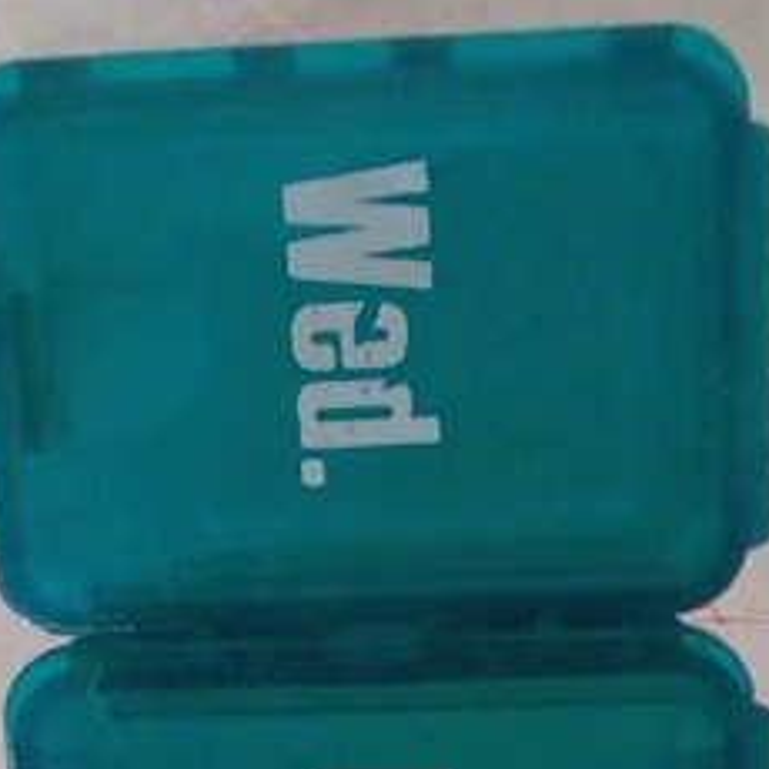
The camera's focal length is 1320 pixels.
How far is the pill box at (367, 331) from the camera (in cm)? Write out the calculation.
Actual size ≈ 2.8 cm
Edge pixels: (352, 41), (382, 616)
Size in the image = √((382 − 352)² + (616 − 41)²) = 576 px
Depth = focal length × actual size ÷ size in the image = 1320 × 2.8 ÷ 576 = 6.4 cm
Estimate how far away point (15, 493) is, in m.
0.067
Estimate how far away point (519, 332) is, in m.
0.064
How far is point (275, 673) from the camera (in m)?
0.067
